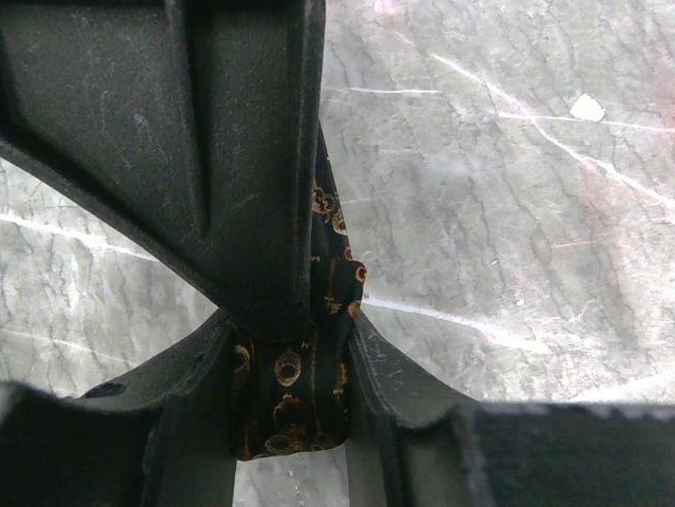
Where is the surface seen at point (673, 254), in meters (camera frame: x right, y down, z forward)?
(0.104, 0.000, 0.145)

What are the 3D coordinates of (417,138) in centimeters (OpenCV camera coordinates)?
(2.8, -4.0, 16.2)

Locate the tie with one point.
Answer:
(290, 396)

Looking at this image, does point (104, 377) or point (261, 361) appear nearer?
point (261, 361)

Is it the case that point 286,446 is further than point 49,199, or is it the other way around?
point 49,199

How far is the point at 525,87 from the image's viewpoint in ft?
0.52

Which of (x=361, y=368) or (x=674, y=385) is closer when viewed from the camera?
(x=361, y=368)

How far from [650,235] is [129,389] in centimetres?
15.4

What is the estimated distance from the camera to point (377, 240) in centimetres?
15.8

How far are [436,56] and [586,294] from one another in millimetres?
96

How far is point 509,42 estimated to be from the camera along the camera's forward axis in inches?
6.42

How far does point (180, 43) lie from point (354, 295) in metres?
0.08

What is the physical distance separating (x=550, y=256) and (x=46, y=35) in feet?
0.47

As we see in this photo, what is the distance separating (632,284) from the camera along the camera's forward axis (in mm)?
145

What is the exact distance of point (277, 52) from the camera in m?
0.08

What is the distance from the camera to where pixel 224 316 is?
12.1cm

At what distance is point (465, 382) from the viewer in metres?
0.15

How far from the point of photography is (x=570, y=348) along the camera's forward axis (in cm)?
14.4
